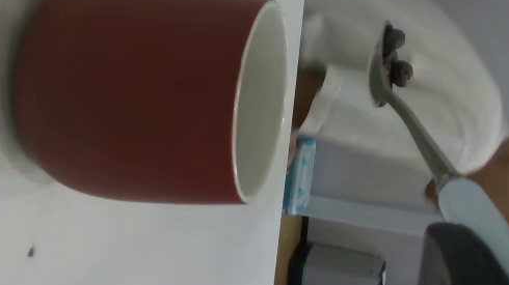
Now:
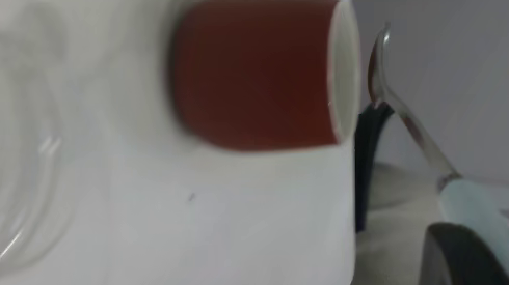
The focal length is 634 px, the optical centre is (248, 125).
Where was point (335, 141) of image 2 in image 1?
[238, 198]
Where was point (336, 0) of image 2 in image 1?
[265, 0]
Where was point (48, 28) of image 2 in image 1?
out of view
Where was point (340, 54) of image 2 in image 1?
[266, 74]
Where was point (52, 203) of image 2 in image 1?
out of view
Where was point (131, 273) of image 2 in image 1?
out of view
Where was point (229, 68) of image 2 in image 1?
[95, 78]
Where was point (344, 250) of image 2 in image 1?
out of view
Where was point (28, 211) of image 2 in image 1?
out of view
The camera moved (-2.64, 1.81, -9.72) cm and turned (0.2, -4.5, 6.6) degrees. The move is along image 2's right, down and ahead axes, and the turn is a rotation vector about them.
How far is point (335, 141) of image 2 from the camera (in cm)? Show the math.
Match in image 1: (238, 198)
Lens distortion: small
With the camera's turn undone = (238, 198) rotated by (-0.2, 4.5, -6.6) degrees = (296, 198)
Parallax in y = 198 − 141 = 57 px
Pixels from centre = 198 − 125 = 73 px
Depth = (focal length × move down − pixels from centre × move ahead) ÷ parallax = (634 × 1.81 − 73 × (-9.72)) ÷ 57 = (1147.54 − (-709.56)) ÷ 57 = 1857.1 ÷ 57 = 32.6 cm
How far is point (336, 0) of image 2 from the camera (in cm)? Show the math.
Match in image 1: (265, 0)
Lens distortion: small
With the camera's turn undone = (265, 0) rotated by (-0.2, 4.5, -6.6) degrees = (300, -2)
Parallax in x = 300 − 336 = -36 px
Pixels from centre = 300 − 248 = 52 px
Depth = (focal length × move right − pixels from centre × move ahead) ÷ parallax = (634 × (-2.64) − 52 × (-9.72)) ÷ (-36) = (-1673.76 − (-505.44)) ÷ (-36) = -1168.32 ÷ (-36) = 32.5 cm
